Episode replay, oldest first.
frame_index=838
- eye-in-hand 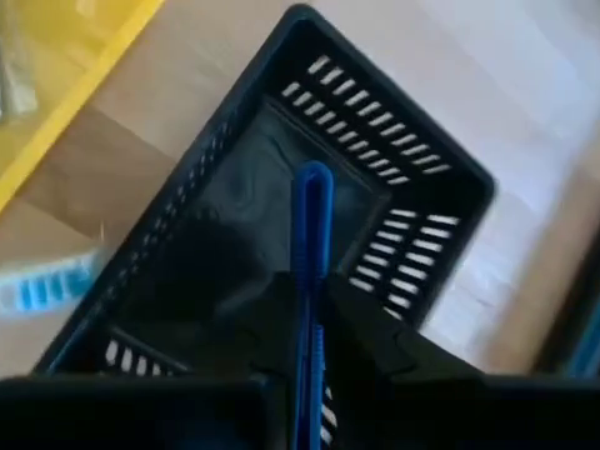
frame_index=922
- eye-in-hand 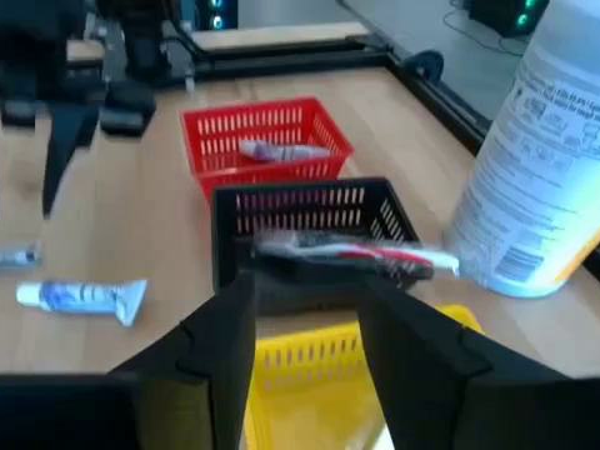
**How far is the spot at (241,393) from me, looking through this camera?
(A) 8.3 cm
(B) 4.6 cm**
A

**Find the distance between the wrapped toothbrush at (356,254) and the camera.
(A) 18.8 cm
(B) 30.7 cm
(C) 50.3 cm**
B

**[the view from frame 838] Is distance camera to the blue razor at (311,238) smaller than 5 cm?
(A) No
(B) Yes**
A

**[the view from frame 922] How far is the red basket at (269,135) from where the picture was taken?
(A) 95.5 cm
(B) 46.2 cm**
B

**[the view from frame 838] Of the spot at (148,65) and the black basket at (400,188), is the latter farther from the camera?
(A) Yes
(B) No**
A

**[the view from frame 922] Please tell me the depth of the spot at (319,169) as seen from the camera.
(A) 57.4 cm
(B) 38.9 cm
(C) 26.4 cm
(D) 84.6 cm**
B

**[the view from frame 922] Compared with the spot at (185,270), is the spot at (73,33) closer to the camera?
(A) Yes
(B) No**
A

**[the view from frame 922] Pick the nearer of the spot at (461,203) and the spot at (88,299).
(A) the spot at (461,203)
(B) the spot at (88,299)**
B

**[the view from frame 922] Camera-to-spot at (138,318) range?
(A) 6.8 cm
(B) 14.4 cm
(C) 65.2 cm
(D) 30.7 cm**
D

